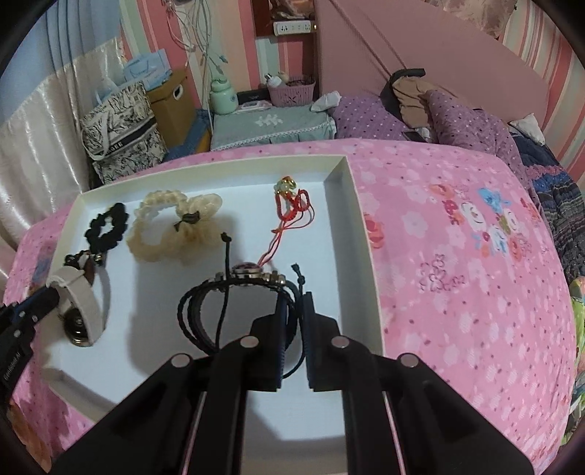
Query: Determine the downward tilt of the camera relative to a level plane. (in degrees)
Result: about 62 degrees
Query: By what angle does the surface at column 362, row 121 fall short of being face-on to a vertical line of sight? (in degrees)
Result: about 5 degrees
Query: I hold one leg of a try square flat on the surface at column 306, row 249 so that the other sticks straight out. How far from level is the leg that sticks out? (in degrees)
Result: about 87 degrees
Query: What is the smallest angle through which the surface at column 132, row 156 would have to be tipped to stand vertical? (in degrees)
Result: about 6 degrees
